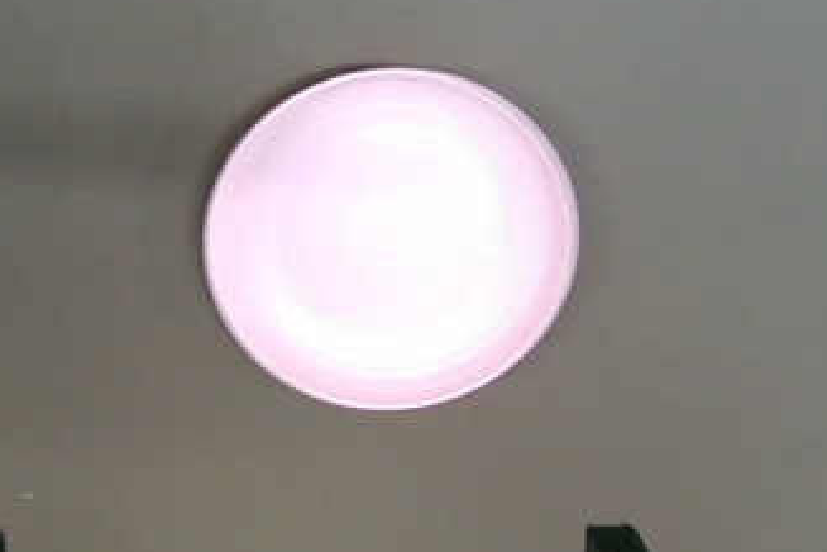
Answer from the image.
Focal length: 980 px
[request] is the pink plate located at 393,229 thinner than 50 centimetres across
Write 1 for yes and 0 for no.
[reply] 1
